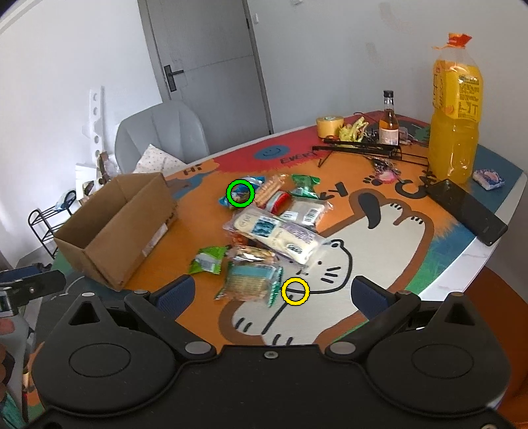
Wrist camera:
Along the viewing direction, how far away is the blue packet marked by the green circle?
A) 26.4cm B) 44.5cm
B

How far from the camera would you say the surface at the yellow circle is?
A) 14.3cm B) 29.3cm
B

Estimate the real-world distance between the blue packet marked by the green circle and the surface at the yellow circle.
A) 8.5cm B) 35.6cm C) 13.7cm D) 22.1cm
D

